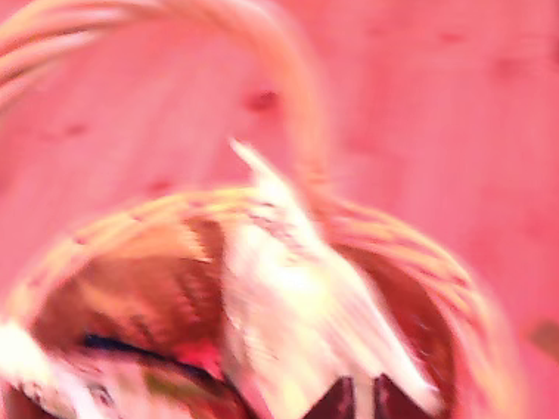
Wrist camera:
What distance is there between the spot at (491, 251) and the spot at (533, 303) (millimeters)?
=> 40 mm
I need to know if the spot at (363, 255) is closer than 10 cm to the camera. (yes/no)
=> no
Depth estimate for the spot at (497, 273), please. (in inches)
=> 14.8 in
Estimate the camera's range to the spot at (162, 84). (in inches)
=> 20.4 in
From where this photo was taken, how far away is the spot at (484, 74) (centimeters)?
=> 47.5 cm
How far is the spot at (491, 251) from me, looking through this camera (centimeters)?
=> 38.6 cm
